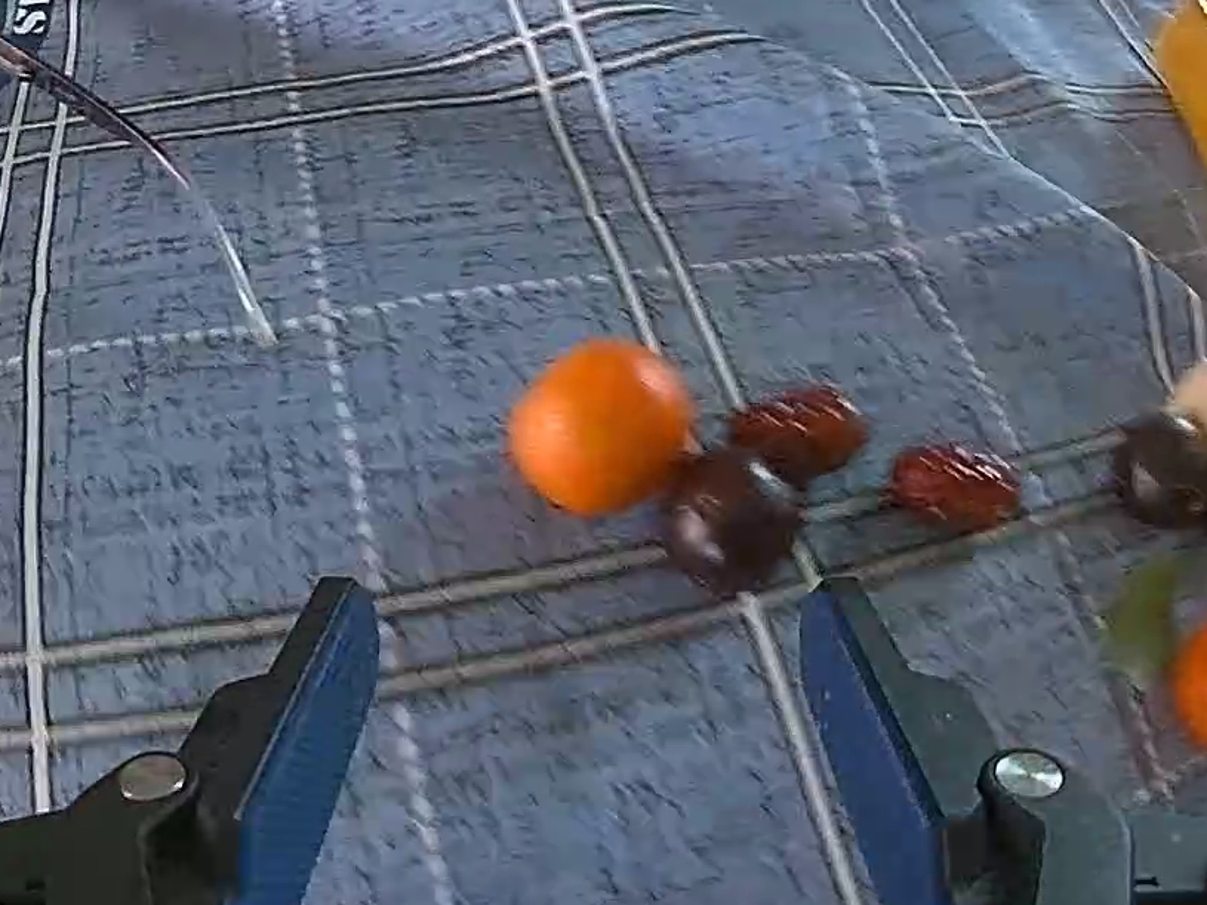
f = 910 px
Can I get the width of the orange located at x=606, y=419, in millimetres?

35 mm

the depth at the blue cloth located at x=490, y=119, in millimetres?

247 mm

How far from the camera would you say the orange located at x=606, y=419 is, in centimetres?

16.5 cm

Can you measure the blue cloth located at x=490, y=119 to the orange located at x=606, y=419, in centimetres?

11.8 cm

